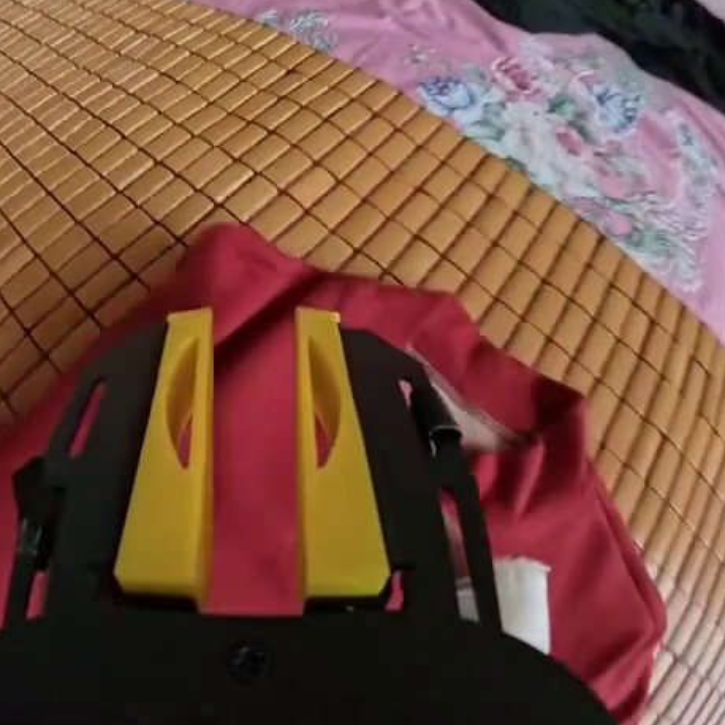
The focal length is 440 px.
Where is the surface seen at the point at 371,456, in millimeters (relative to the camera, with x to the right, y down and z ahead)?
(2, 17, 82)

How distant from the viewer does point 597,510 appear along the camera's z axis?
0.947ft

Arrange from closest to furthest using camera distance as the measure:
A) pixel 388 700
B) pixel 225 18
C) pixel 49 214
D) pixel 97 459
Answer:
1. pixel 388 700
2. pixel 97 459
3. pixel 49 214
4. pixel 225 18

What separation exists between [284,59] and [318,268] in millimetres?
257

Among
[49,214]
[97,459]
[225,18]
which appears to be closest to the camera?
[97,459]

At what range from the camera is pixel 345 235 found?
33.4 centimetres

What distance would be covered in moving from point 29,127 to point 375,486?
479 millimetres

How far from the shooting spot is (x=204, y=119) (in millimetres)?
346

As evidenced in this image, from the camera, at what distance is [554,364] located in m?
0.336

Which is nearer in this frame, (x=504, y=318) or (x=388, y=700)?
(x=388, y=700)

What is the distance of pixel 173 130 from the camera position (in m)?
0.338

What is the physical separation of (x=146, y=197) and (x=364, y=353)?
0.303m

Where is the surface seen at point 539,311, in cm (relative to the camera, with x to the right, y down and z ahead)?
(14.3, -3.8, 34.8)

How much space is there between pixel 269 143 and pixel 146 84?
0.161m

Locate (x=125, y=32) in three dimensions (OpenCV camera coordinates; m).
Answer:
(-0.260, -0.390, 0.375)

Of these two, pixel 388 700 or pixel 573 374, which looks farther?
pixel 573 374

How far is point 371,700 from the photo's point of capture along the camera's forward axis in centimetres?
4.6

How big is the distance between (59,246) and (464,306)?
322 millimetres

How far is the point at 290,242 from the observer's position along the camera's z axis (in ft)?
1.058

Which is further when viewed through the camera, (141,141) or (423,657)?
(141,141)

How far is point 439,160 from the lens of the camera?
0.376m

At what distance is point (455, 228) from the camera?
1.168ft

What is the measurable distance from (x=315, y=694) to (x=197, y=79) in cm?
47.6
